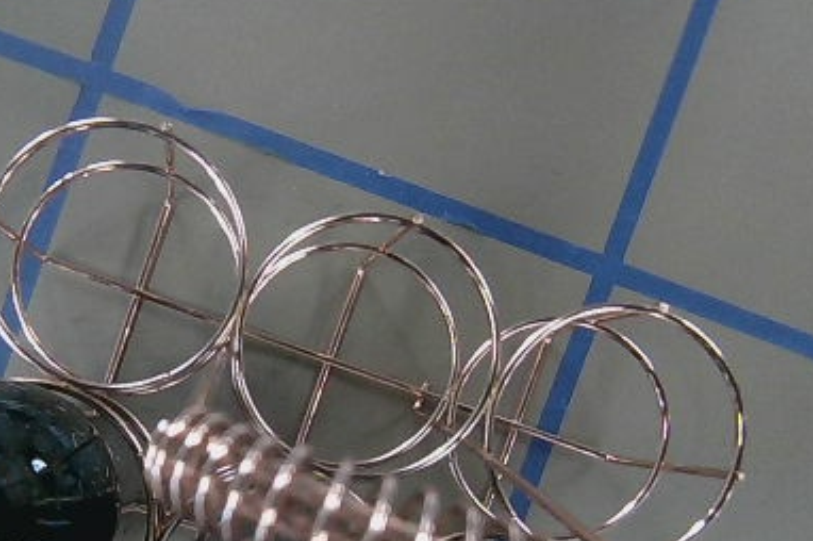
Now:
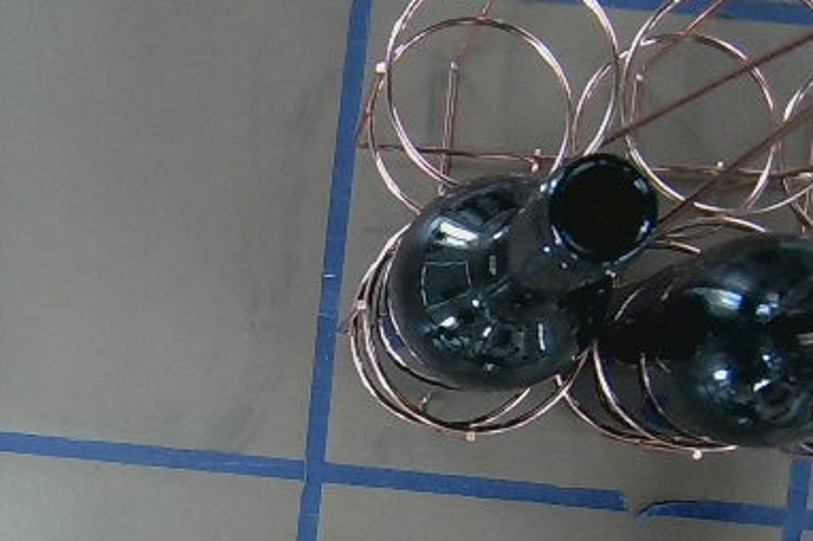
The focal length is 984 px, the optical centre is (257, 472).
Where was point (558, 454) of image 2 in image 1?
out of view
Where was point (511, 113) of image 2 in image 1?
[219, 271]
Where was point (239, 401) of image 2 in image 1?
out of view
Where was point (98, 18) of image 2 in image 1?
out of view
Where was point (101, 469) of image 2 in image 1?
out of view
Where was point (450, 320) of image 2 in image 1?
out of view
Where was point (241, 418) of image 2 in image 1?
out of view
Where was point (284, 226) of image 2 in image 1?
out of view
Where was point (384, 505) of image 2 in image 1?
out of view
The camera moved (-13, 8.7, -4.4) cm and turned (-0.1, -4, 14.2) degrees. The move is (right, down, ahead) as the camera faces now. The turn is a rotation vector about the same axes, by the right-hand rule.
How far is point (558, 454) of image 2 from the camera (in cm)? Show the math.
Match in image 1: out of view, so can't triangulate
Estimated depth ≈ 48.3 cm
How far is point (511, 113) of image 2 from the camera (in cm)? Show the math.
Match in image 1: (219, 271)
Lens distortion: small
Corrected for the turn = (219, 271) rotated by (0.1, 4, -14.2) degrees = (239, 277)
Shift in x = 239 - 511 = -272 px
Pixels from centre = 239 - 257 = -18 px
Depth = (focal length × move right - pixels from centre × move ahead) / shift = (984 × (-13) - (-18) × (-4.4)) / (-272) = (-12792 - 79.2) / (-272) = -12871.2 / (-272) = 47.3 cm
